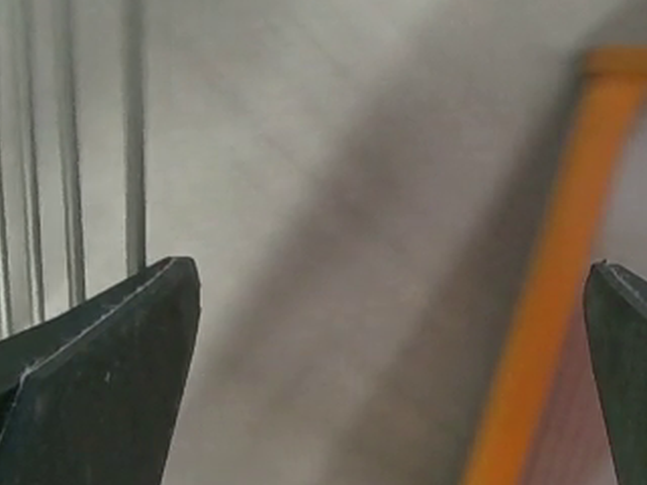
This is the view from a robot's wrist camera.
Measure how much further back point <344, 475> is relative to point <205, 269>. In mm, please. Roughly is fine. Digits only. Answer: 43
